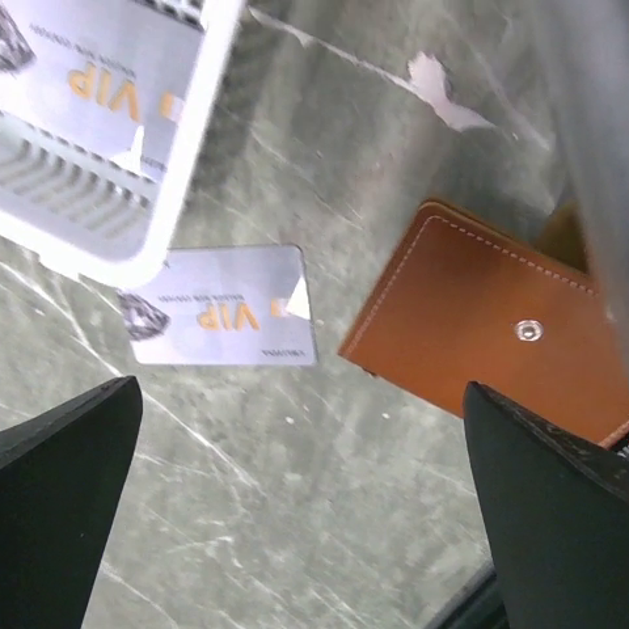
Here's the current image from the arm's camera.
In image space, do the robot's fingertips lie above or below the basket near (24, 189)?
The robot's fingertips appear below the basket near (24, 189) in the frame.
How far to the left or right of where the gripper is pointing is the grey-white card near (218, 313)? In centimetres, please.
About 3.9 centimetres left, I think.
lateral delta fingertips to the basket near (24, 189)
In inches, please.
Roughly 4.1 inches left.
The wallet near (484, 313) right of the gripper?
yes
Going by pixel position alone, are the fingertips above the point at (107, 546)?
Yes.
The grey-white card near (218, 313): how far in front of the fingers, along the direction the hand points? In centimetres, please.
7.2 centimetres.
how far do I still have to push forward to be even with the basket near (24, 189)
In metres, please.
It's 0.084 metres.
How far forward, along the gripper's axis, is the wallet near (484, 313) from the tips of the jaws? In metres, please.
The wallet near (484, 313) is 0.046 metres ahead.
